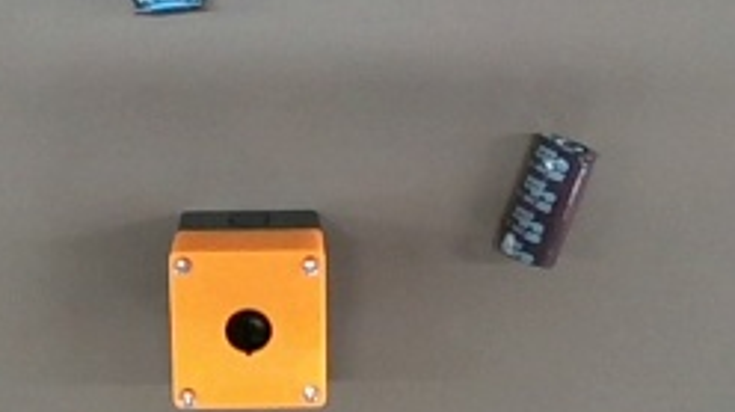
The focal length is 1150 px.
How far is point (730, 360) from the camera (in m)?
0.601
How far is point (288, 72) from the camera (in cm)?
57.0
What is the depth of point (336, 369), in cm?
60.2
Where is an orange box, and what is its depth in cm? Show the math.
Position in the image: (247, 271)
Edge pixels: (248, 214), (248, 407)
Apparent size = 407 − 214 = 193 px
True size ≈ 9.1 cm
Distance from the camera = focal length × true size ÷ apparent size = 1150 × 9.1 ÷ 193 = 54.2 cm
